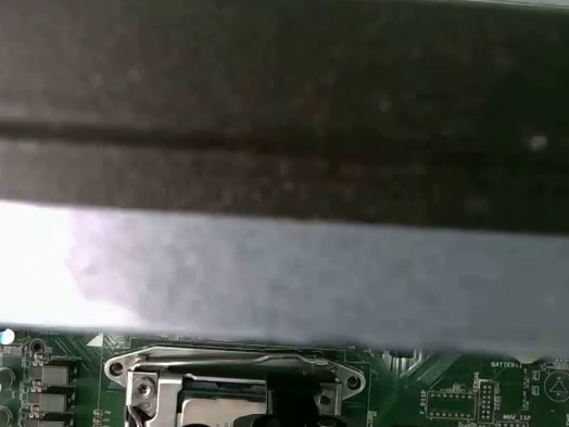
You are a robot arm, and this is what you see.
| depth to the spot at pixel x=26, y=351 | 16 cm |
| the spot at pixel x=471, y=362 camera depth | 18 cm |
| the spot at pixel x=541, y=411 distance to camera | 18 cm |
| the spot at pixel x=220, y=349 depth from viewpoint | 17 cm |
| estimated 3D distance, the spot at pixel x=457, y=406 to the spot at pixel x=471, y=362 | 2 cm |
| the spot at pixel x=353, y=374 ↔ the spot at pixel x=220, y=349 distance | 5 cm |
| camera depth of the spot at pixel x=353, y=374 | 17 cm |
